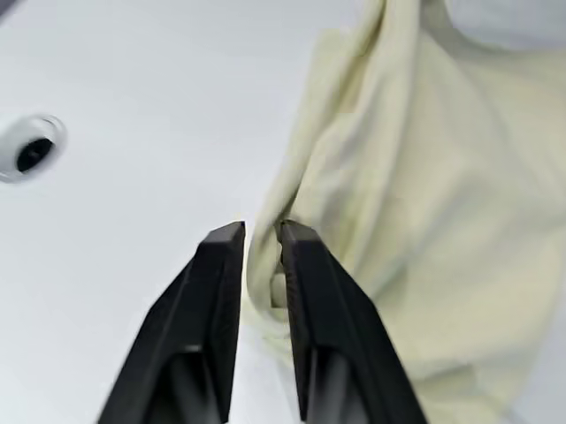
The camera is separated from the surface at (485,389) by 11.8 cm.
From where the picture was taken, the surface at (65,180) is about 20.2 cm away.
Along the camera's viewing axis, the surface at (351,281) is 6.6 cm out.
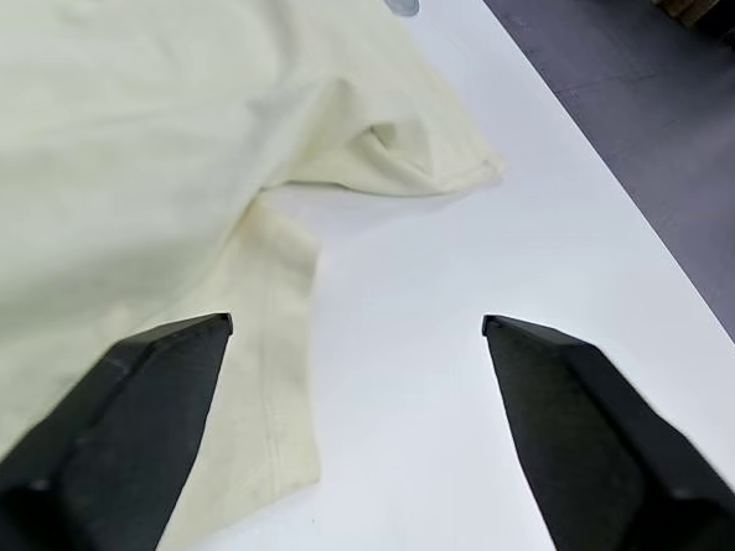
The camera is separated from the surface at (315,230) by 19.7 cm.
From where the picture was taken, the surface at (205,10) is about 22.3 cm away.
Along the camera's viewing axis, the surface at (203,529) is 12.8 cm out.
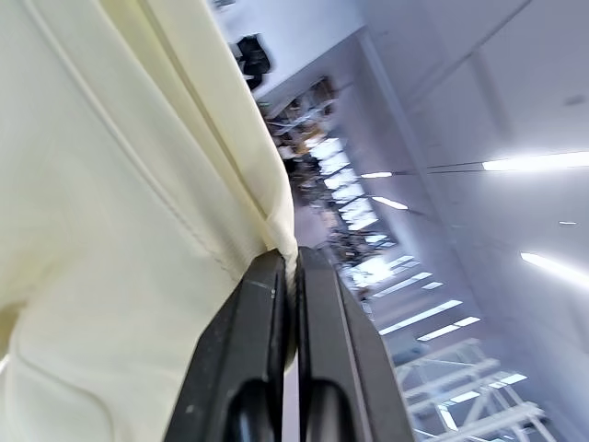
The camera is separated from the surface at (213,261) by 9.3 cm.
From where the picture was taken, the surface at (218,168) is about 8.4 cm away.
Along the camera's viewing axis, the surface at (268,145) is 8.4 cm out.
